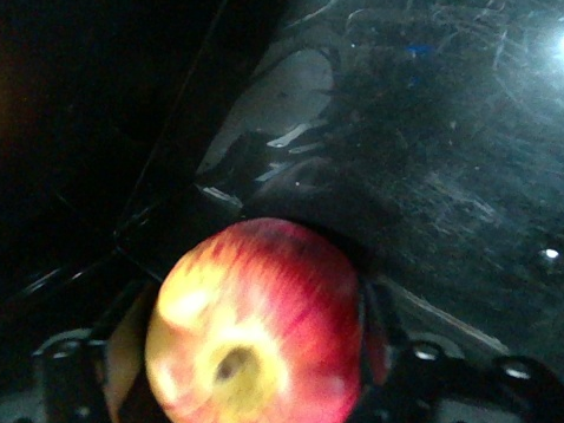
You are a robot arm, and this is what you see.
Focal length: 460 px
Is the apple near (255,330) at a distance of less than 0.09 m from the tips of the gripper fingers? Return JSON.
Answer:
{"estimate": true}
